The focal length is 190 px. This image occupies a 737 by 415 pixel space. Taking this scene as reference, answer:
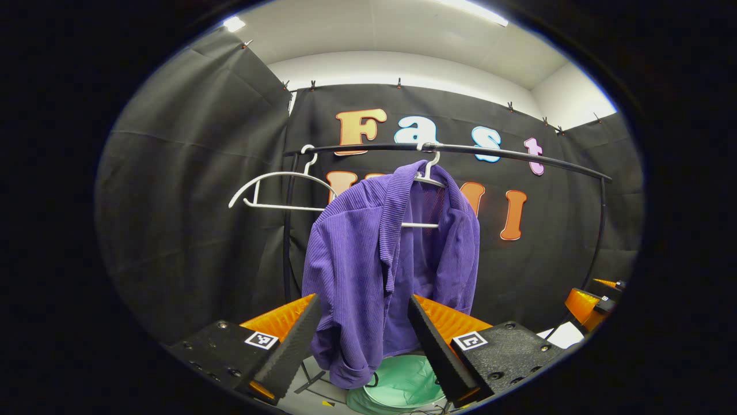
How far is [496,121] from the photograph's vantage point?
0.771 metres

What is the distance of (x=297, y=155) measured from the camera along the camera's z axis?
1.526 feet

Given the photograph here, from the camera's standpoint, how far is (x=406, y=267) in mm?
345

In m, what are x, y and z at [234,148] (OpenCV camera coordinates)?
(-0.552, -0.282, 0.567)

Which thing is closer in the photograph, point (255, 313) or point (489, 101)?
point (255, 313)

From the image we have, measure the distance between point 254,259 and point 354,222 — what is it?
2.373 feet

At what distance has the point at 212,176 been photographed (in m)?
0.478

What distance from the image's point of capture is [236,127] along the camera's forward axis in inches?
21.90

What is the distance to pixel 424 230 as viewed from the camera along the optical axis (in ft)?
1.266

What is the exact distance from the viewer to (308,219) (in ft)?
3.190

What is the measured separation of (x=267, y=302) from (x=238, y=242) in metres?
0.417

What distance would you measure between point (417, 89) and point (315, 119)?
2.038 ft

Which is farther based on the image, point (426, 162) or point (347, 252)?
point (426, 162)

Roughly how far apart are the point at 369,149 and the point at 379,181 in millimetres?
141

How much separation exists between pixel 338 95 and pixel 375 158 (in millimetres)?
526

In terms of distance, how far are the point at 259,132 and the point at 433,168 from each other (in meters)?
0.814

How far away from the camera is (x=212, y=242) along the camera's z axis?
0.488 m

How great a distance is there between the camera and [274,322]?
8.4 cm

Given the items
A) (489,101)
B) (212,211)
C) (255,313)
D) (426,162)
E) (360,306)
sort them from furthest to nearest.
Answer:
(489,101) > (255,313) > (212,211) > (426,162) > (360,306)

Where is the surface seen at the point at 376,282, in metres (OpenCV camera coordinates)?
(0.014, 0.134, 0.275)

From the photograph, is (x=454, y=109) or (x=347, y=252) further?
(x=454, y=109)

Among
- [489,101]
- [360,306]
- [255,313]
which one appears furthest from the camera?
[489,101]

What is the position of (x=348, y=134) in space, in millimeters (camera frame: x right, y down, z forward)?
(-102, -428, 852)
